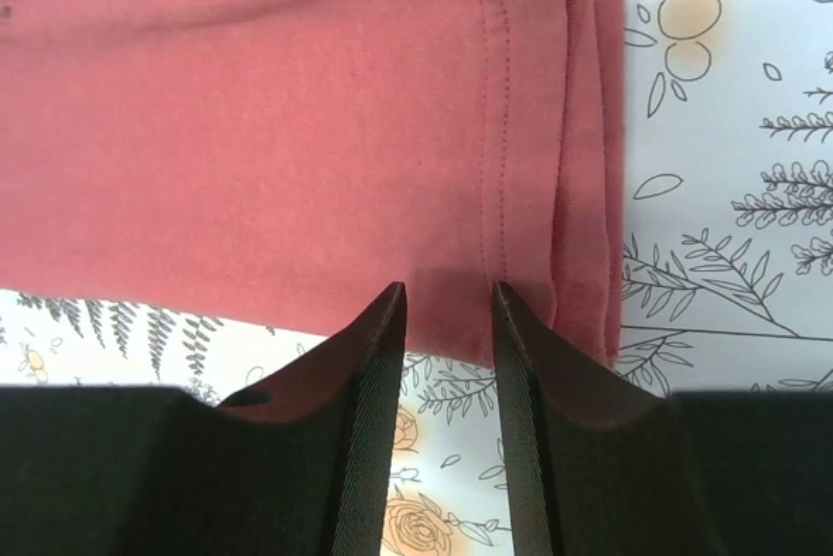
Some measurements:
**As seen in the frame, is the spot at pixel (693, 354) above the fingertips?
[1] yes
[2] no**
[2]

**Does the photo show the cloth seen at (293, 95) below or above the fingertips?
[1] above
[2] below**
[1]

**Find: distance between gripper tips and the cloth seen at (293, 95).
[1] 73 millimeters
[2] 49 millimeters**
[1]

